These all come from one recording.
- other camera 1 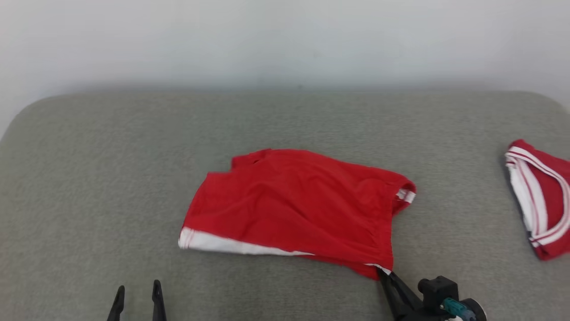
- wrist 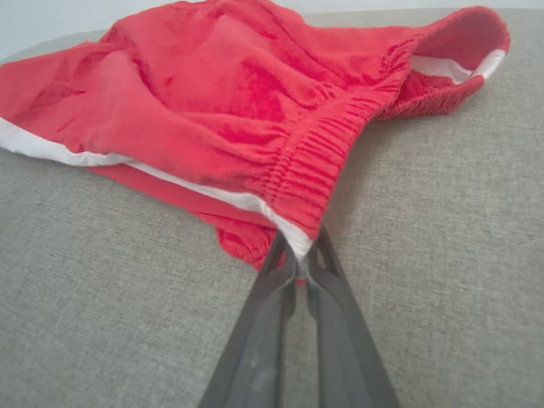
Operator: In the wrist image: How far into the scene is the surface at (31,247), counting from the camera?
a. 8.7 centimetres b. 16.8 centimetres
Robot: b
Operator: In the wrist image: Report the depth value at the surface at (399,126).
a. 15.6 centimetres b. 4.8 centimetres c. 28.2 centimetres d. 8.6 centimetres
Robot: a
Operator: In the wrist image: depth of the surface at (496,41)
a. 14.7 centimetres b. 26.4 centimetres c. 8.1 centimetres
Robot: a
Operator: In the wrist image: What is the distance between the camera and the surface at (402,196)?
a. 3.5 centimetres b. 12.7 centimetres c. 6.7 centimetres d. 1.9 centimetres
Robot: b
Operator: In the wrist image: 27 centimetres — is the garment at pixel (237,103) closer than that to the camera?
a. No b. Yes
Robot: b
